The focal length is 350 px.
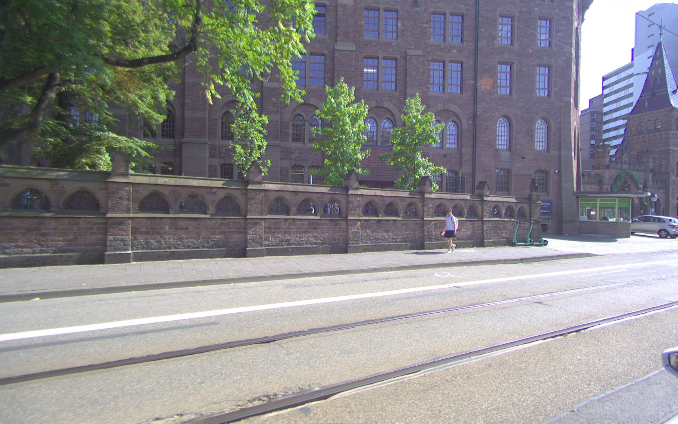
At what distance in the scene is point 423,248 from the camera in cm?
1337

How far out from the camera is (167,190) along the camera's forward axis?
31.1 feet

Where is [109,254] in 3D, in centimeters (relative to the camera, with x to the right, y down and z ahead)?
(-583, 97, 873)

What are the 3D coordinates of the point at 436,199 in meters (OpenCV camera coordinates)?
(3.95, -0.60, 14.43)

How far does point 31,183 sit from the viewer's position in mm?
8121

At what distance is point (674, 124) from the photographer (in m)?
35.5

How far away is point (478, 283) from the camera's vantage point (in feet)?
24.7

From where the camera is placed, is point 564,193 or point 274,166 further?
point 564,193

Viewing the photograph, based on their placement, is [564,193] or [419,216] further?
[564,193]

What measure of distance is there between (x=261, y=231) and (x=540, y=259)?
31.8ft

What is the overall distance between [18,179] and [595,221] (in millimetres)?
31687

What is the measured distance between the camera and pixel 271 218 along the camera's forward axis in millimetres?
10891

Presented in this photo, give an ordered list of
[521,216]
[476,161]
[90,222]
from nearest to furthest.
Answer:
[90,222]
[521,216]
[476,161]

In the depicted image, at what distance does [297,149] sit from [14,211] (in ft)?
58.5

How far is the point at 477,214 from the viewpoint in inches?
616

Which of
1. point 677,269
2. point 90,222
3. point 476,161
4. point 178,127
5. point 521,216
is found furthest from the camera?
point 476,161

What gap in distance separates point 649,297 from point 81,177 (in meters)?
12.5

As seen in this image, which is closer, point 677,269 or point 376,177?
point 677,269

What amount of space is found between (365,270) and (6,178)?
861 centimetres

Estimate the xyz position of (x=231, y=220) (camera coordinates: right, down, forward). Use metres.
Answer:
(-3.28, 0.16, 10.30)

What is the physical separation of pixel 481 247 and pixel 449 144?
13.5 metres

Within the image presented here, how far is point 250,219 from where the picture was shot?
34.5ft

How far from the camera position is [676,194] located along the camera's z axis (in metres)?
36.0
